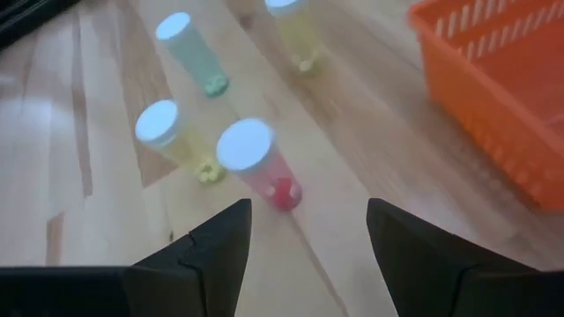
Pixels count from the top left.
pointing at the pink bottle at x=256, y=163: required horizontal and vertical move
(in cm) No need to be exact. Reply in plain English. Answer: About 2 centimetres to the left and 1 centimetre up.
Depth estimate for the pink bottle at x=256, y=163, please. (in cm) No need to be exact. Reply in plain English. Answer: The camera is 12 centimetres from the pink bottle at x=256, y=163.
